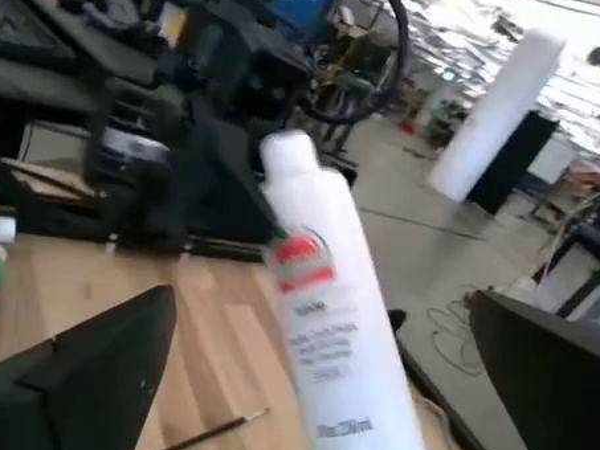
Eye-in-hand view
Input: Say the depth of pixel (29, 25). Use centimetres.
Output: 86.0
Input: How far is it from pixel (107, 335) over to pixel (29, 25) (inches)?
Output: 40.7
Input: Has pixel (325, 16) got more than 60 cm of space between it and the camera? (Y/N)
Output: Y
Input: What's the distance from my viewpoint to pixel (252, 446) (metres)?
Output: 0.424
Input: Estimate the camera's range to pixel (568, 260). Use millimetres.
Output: 3509
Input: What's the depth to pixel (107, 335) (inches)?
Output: 3.0
